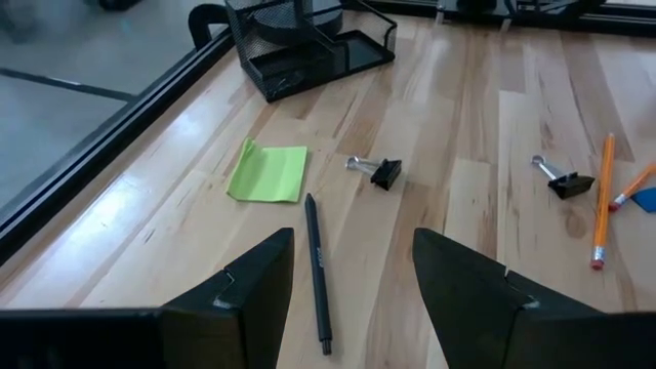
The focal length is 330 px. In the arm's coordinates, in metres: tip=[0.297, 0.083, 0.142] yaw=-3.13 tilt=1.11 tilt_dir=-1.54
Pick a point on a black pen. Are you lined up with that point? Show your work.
Black pen: at (319, 274)
Where the gripper would land if lowered vertically: below the image
Gap right in the image ≈ -0.027 m
Gap up in the image ≈ 0.073 m
Image right, in the arm's axes = (cos(yaw), sin(yaw)) = (cos(-3.13), sin(-3.13)) = (-1.000, -0.012)
Image up, in the arm's axes = (-sin(yaw), cos(yaw)) = (0.012, -1.000)
Move = gap right × image right + gap up × image up = -0.027 × (-1.000, -0.012) + 0.073 × (0.012, -1.000) = (0.028, -0.073) m
Goal = tip + move = (0.297, 0.083) + (0.028, -0.073) = (0.325, 0.010) m
Distance to move = √(0.028² + (-0.073)²) = 0.078 m
Lined up (within 0.02 m)? 0.078 ≥ 0.02, so no
